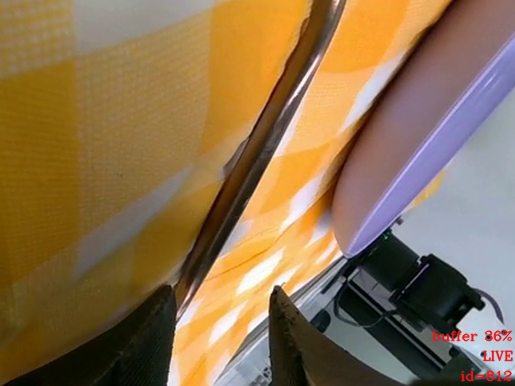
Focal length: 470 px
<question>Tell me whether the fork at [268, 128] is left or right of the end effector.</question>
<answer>Right.</answer>
